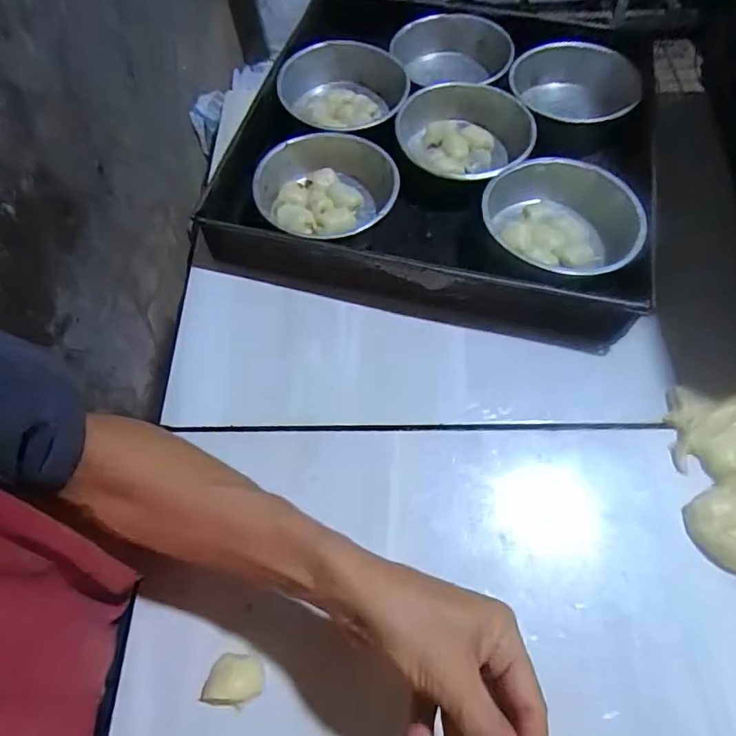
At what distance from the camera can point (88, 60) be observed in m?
1.08

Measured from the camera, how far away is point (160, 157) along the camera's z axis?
129.7cm

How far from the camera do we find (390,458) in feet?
1.47

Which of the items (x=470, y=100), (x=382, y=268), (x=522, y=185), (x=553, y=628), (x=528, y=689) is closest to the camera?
(x=528, y=689)

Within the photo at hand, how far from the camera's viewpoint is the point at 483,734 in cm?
24.1

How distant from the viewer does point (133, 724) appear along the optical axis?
14.00 inches

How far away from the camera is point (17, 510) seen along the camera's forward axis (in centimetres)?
26.2

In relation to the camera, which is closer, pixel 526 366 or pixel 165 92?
pixel 526 366

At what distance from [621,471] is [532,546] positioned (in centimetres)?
10.6

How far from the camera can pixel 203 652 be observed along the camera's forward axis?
1.259ft

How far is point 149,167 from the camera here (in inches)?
50.59

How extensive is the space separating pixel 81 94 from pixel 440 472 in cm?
119.8

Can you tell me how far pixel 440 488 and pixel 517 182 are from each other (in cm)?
35.1

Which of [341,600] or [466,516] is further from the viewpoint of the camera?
[466,516]

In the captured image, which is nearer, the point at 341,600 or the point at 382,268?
the point at 341,600

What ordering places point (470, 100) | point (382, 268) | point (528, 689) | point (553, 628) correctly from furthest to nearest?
point (470, 100)
point (382, 268)
point (553, 628)
point (528, 689)

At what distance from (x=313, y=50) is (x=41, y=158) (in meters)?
0.54

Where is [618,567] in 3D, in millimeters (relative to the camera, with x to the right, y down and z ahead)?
(204, 162, 405)

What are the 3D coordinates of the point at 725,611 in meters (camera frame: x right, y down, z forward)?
(0.277, 0.189, 0.386)

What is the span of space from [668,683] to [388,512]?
241mm

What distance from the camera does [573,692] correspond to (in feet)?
1.22

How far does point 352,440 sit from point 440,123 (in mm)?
422

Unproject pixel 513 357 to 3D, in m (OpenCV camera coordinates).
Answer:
(0.152, -0.011, 0.518)
